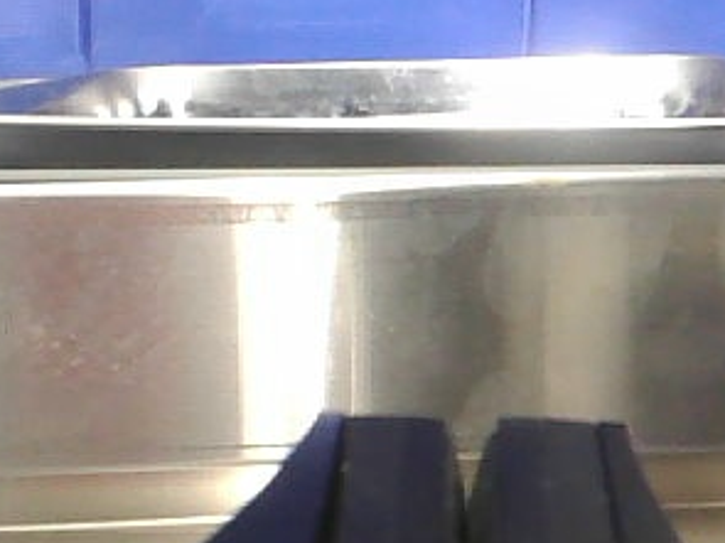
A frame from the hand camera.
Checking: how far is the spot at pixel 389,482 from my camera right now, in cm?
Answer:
10.6 cm
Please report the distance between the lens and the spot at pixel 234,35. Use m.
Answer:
0.521 m
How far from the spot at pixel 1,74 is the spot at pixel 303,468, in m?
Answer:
0.437 m
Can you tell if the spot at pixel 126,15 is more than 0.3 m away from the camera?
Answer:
yes
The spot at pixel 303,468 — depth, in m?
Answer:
0.108 m
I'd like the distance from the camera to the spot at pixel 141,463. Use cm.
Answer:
25.6 cm
